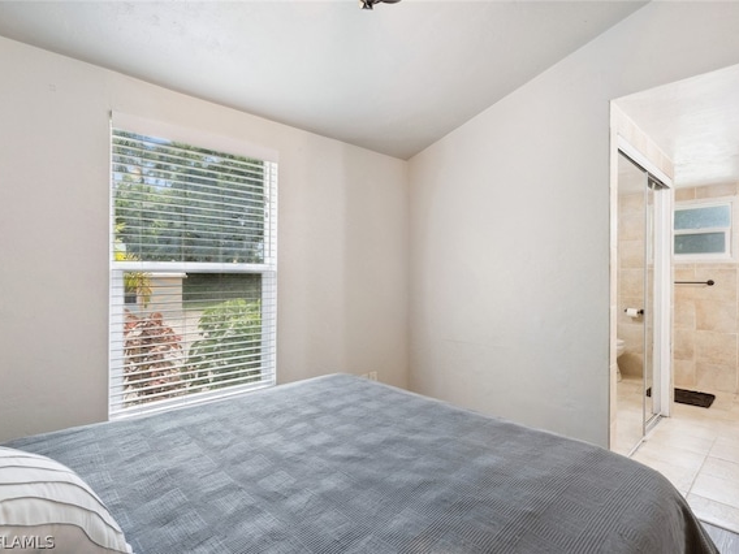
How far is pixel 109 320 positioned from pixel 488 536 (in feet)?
6.55

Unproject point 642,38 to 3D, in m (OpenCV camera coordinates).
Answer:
(1.52, -1.33, 2.10)

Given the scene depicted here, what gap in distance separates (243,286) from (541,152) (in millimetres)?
2165

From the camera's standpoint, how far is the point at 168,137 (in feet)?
7.06

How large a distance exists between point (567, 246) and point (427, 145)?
4.84 ft

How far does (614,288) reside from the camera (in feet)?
7.54

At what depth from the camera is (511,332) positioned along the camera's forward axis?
8.88ft

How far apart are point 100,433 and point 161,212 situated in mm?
1214

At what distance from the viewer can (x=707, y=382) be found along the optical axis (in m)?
3.97

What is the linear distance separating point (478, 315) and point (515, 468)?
6.17 ft

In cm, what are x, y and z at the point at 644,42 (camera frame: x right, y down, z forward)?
(153, -130, 209)

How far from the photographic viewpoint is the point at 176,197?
2.21m

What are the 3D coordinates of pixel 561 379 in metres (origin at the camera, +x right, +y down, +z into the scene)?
(1.24, 0.66, 2.44)

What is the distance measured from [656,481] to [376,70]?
2.29 meters

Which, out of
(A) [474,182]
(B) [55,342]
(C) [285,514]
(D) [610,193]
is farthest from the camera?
(A) [474,182]

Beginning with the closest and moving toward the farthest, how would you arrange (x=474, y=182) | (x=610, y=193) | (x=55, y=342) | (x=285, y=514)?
(x=285, y=514), (x=55, y=342), (x=610, y=193), (x=474, y=182)

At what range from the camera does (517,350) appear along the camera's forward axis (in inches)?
105

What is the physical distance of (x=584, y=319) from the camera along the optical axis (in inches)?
91.6

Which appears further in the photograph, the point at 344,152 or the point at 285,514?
the point at 344,152

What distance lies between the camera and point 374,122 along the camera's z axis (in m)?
2.80

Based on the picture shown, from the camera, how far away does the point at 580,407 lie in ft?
7.69

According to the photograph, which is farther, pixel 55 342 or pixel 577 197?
pixel 577 197

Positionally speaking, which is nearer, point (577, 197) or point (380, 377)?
point (577, 197)
